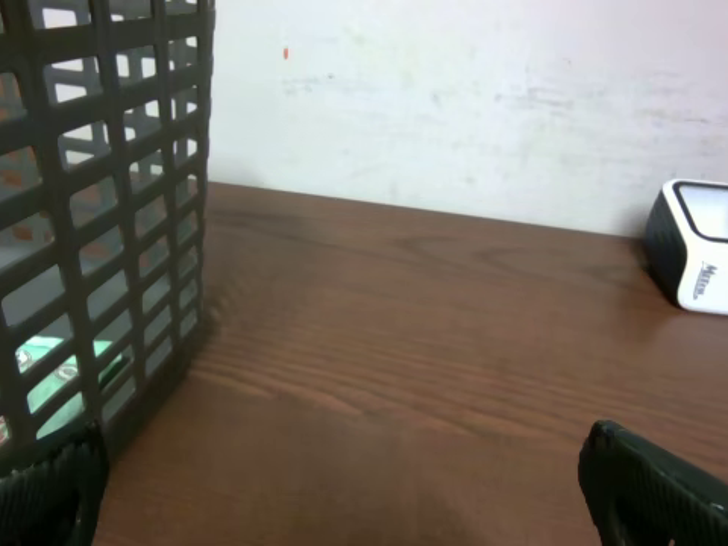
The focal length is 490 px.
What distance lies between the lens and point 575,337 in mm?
415

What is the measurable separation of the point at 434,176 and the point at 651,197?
24.2 centimetres

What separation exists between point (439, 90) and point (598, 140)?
18.1cm

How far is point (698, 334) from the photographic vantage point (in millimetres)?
431

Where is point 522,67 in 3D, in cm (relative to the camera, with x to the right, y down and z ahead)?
(16.6, -21.7, 52.5)

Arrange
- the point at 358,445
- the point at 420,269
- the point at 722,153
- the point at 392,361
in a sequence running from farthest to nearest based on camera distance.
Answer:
the point at 722,153, the point at 420,269, the point at 392,361, the point at 358,445

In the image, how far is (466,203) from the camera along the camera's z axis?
606 millimetres

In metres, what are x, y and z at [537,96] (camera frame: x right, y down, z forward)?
(0.185, -0.190, 0.535)

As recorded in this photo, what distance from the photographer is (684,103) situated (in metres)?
0.516

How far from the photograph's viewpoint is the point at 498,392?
35.3 centimetres

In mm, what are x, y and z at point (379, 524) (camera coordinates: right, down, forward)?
(8, 133, 261)

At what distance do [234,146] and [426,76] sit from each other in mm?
253

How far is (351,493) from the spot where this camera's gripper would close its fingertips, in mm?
201

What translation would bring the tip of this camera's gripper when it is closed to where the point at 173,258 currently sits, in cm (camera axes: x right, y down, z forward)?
(-10.1, -4.2, 17.4)

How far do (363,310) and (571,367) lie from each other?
0.552 feet

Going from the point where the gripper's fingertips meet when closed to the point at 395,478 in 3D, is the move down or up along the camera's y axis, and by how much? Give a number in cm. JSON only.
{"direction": "down", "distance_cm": 8.5}

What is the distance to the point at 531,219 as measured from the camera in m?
0.601

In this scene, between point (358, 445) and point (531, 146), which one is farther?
point (531, 146)

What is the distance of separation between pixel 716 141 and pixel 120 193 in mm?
582

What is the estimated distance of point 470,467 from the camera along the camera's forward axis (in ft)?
0.972

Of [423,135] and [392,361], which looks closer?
[392,361]

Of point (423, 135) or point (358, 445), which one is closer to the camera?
point (358, 445)

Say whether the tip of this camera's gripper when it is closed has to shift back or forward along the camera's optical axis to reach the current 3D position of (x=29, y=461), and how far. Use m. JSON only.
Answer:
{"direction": "back", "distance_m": 0.020}

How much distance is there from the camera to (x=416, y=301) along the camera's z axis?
44.3cm

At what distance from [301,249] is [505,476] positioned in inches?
11.69

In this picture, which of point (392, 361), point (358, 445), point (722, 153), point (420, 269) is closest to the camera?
point (358, 445)

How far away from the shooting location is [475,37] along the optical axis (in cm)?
51.9
